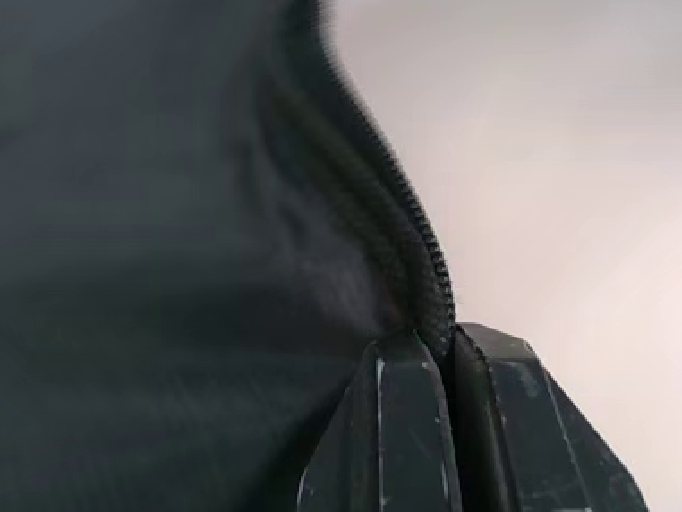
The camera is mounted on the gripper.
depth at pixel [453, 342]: 0.087 meters
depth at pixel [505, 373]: 0.075 meters
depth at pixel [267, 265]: 0.118 meters
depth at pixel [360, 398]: 0.075 meters
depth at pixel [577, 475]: 0.064 meters
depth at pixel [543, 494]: 0.061 meters
